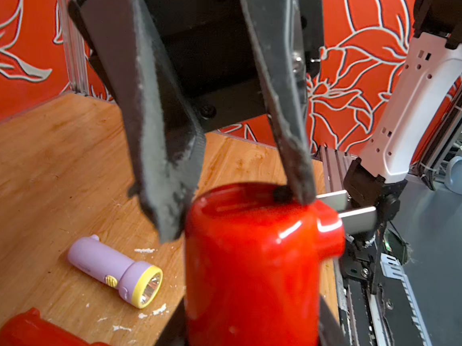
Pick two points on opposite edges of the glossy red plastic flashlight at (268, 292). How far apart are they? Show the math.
True span: about 3.3 cm
Edge pixels: (186, 292), (318, 292)
Apparent span = 318 - 186 = 132 px
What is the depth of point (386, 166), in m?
0.41
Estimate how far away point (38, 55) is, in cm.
64.7
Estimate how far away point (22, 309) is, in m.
0.31
